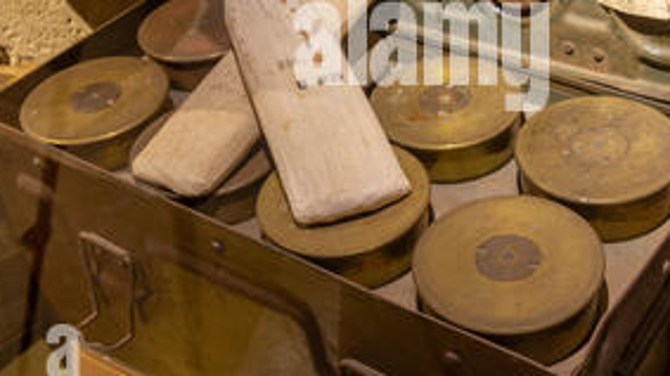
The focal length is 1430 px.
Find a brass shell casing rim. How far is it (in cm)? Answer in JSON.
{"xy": [522, 325], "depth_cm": 76.5}
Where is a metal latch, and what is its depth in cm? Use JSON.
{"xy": [95, 289], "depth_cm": 95.1}
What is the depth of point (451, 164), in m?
0.895
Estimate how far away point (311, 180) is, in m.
0.852
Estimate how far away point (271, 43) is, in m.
0.924
